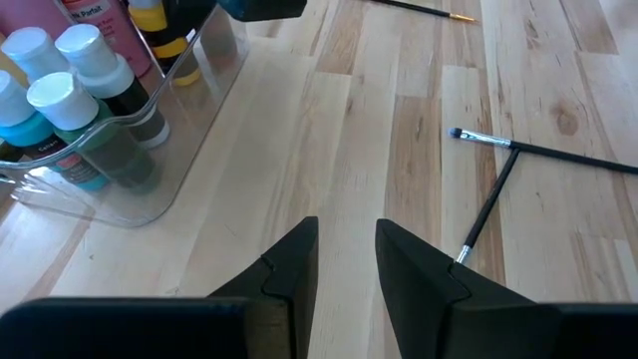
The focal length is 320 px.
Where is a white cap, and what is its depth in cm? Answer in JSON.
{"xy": [58, 96], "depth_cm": 17.7}
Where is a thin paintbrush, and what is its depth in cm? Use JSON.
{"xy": [462, 134], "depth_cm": 27.9}
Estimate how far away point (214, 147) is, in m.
0.283
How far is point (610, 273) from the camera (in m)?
0.219
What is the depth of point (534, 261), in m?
0.225
